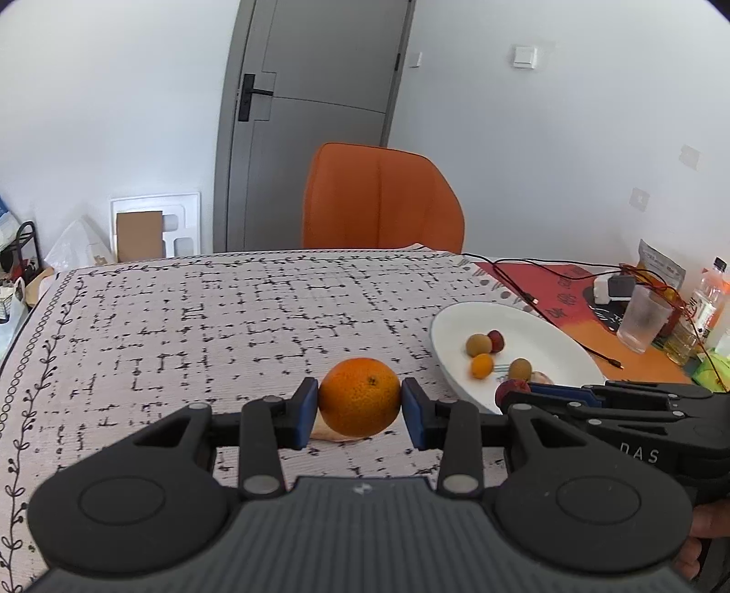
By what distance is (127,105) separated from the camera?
1048mm

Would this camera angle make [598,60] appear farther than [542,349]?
Yes

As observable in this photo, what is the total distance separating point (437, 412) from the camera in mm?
106

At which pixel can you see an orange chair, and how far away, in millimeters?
[381, 201], 853 millimeters

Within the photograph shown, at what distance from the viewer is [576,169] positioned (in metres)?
0.80

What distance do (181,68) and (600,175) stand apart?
166.5 centimetres

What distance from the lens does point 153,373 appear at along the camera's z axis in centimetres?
24.7

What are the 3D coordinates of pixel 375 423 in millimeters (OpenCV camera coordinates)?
(6, 50, 136)

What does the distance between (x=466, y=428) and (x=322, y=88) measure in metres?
1.73

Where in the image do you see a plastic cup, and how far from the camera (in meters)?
(643, 319), 0.429 meters

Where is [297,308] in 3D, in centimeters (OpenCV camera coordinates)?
(-7.2, 0.5, 37.7)

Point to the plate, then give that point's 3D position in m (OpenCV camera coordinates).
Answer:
[461,319], at (0.110, 0.017, 0.365)

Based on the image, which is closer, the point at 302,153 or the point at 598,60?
the point at 598,60

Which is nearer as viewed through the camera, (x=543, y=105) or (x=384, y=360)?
(x=384, y=360)

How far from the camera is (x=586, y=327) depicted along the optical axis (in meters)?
0.50

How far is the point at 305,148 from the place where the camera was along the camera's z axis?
1.54 meters

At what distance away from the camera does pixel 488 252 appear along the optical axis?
3.861 ft

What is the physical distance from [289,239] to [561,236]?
132.1cm

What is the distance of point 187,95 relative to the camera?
3.818 feet

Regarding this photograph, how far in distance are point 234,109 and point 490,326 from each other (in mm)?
1488
